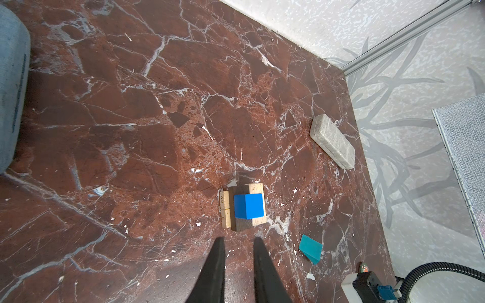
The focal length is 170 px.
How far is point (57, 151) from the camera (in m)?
0.181
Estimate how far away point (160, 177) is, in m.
0.230
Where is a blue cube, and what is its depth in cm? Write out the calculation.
Location: (248, 203)
Opposite edges: (234, 207), (263, 205)
Size in pixels = sqrt((263 - 234)^2 + (207 - 205)^2) = 29 px
True size: about 4.0 cm
Depth = focal length * true size / size in pixels = 170 * 4.0 / 29 = 23.4 cm
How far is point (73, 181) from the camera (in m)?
0.182
